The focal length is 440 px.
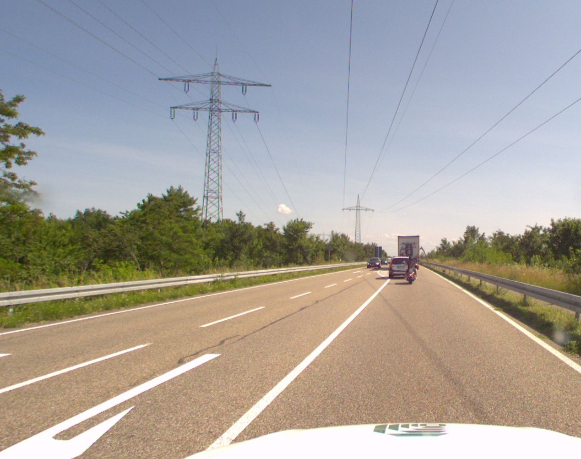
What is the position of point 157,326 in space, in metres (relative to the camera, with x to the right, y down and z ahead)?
(-2.83, 2.20, 11.06)

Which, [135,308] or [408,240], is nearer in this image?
[135,308]

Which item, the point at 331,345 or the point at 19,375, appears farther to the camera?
the point at 331,345

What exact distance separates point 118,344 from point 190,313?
457 cm

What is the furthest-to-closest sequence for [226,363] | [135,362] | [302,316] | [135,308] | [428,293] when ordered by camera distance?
[428,293] → [135,308] → [302,316] → [135,362] → [226,363]

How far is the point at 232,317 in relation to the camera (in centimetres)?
1211

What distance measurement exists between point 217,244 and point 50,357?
36.1 m

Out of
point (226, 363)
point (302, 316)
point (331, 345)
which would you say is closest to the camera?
point (226, 363)

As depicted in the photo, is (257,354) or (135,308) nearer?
(257,354)

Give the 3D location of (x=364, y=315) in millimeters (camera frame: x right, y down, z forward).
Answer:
(1987, 2219, 11435)

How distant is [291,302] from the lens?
51.6 ft

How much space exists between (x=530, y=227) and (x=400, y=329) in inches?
1996

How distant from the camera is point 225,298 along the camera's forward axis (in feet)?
59.3

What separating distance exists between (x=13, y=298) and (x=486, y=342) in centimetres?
1120

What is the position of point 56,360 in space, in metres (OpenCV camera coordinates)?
(-3.36, 1.98, 7.73)

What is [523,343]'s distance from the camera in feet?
22.6

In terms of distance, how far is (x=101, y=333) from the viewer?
1043 centimetres

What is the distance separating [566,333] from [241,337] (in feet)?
20.1

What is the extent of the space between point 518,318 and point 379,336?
12.7 ft

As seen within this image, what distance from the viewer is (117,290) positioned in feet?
52.4

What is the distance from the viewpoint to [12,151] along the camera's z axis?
20843 mm

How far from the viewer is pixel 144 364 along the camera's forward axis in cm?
704

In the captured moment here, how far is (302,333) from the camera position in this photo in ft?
29.6
